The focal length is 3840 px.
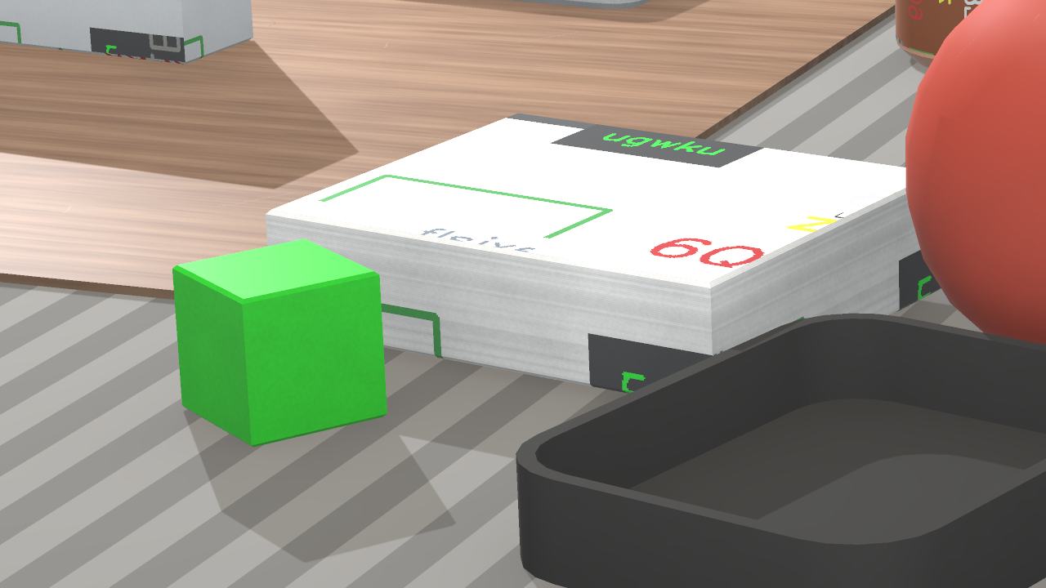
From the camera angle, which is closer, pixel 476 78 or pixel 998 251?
pixel 998 251

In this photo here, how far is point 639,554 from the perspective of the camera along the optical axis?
61.6cm

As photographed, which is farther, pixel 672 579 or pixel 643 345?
pixel 643 345

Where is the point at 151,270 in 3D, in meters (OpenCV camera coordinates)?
(-0.078, -0.005, 0.803)

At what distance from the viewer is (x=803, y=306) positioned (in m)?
0.724

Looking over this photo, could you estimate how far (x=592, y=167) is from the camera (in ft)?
2.540

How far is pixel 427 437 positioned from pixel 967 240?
10.4 centimetres

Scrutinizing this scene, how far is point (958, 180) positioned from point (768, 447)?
60mm

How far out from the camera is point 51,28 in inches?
39.20

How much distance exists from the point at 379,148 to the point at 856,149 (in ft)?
0.361

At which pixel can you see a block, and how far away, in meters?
(280, 341), 0.697 meters

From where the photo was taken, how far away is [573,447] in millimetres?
648

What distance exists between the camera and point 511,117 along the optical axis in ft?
2.675

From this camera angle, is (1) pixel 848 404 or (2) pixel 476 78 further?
(2) pixel 476 78

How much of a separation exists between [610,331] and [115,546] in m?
0.109

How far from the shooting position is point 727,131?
899mm

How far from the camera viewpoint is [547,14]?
3.324 ft

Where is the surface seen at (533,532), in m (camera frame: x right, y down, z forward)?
(0.002, 0.039, 0.631)
